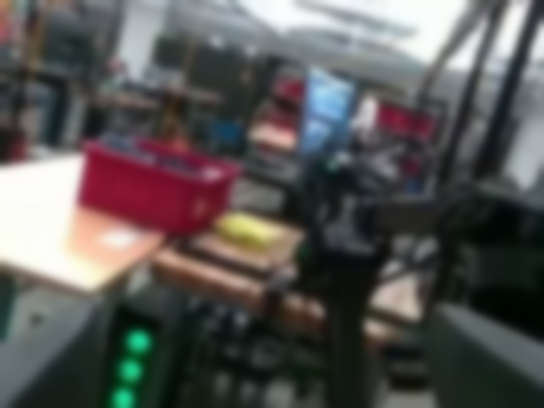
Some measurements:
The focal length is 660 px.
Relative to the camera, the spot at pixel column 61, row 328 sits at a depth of 0.09 metres.
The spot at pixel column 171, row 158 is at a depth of 2.33 metres.
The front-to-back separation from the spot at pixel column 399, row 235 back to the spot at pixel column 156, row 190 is 1.37 metres.
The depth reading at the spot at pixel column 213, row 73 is 5.22 metres.
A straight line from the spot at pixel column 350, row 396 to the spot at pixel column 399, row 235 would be 0.19 metres long.
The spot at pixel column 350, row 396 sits 0.74 metres from the camera.
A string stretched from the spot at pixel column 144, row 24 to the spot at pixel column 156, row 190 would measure 3.74 metres.
